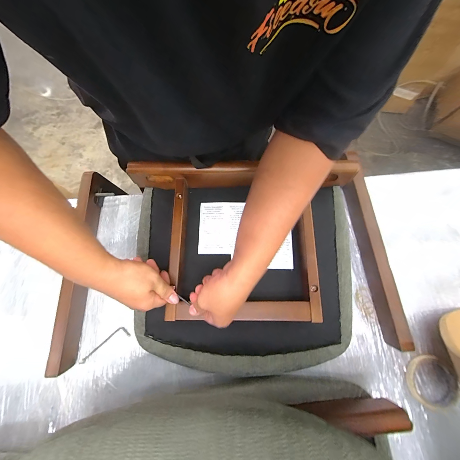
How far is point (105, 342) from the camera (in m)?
0.47
